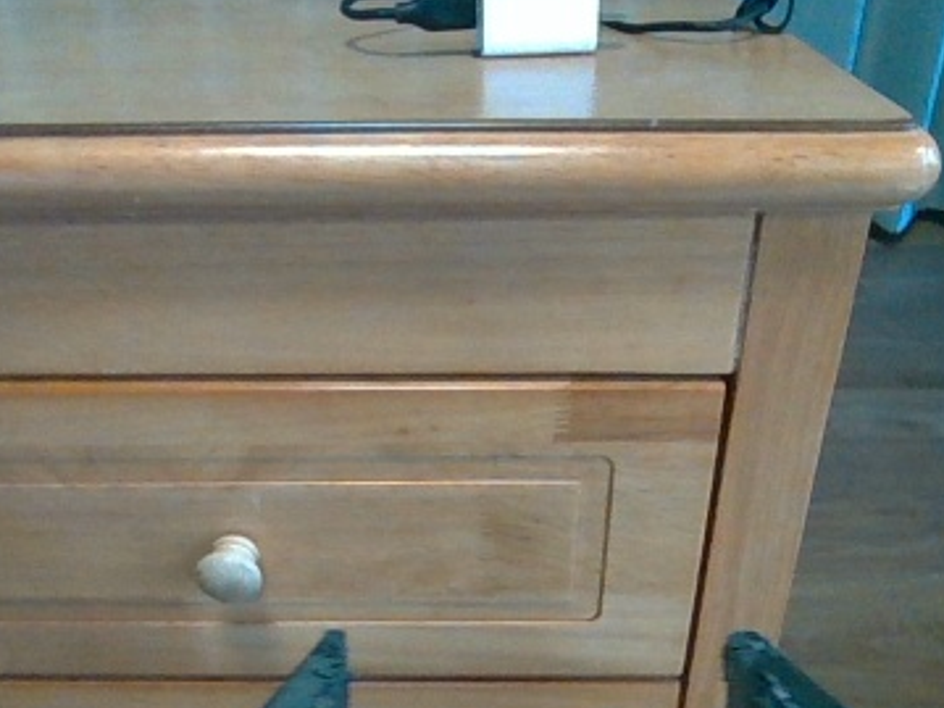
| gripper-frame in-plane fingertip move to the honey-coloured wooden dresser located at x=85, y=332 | 13.2 centimetres left; 8.7 centimetres down. |
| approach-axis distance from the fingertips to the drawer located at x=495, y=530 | 25.9 centimetres. |
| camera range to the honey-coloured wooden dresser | 36.8 centimetres. |
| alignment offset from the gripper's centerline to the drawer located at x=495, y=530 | 1.5 centimetres right; 17.2 centimetres down. |
